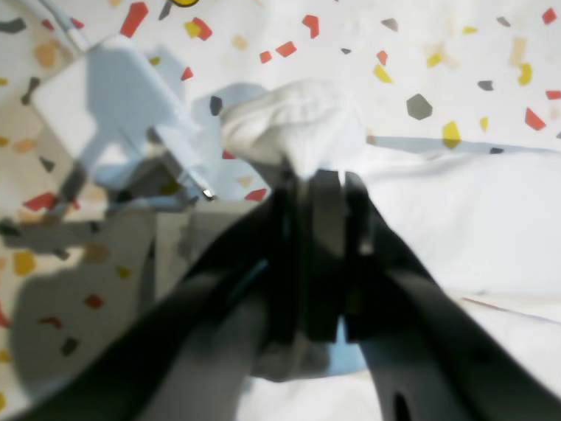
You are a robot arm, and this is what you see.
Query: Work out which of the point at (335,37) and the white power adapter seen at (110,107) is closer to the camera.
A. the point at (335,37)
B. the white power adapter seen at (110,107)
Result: B
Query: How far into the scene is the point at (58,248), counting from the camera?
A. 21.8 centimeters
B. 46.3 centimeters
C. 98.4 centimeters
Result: A
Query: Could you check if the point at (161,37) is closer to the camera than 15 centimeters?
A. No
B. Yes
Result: A
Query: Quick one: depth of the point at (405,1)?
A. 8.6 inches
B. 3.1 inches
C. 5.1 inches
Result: A
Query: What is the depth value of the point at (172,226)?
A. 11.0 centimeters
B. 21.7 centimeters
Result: B
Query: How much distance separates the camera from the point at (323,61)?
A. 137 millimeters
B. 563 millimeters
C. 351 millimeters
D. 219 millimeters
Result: D
